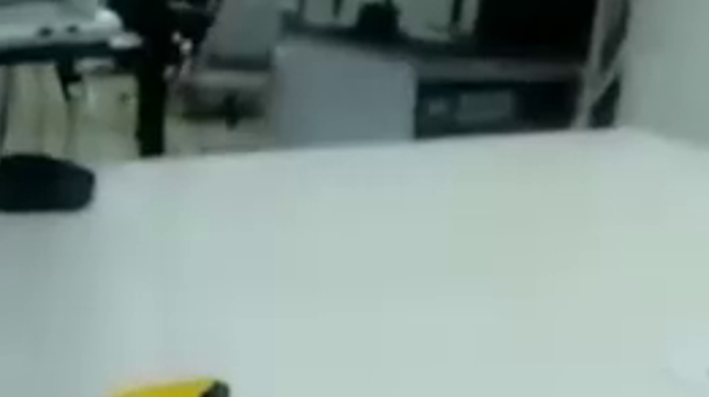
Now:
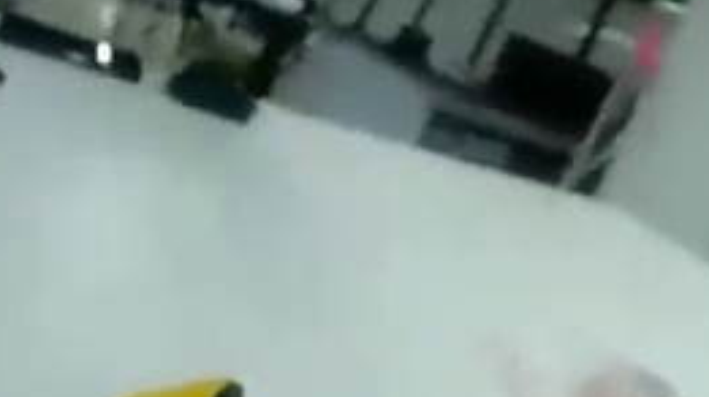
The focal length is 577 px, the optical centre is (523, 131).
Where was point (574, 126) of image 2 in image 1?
[574, 50]
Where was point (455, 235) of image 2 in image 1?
[383, 284]
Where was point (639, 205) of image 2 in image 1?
[664, 116]
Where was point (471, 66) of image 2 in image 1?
[454, 22]
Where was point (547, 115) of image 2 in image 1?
[543, 47]
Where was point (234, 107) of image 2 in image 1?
[63, 193]
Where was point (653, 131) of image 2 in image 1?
[658, 31]
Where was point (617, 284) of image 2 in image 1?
[662, 262]
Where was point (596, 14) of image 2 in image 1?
out of view
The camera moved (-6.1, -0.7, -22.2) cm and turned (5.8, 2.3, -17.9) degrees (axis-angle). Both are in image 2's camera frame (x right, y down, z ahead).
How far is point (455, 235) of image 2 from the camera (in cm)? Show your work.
Same point in image 1: (383, 284)
Lens distortion: too large to triangulate
Depth by eye ≈ 53.8 cm
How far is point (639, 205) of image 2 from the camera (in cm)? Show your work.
Same point in image 1: (664, 116)
Lens distortion: small
With the camera's turn undone = (664, 116) rotated by (-5.8, -2.3, 17.9) degrees = (630, 214)
Parallax in x = 630 - 639 = -9 px, too small to triangulate
Depth by eye ≈ 300.9 cm
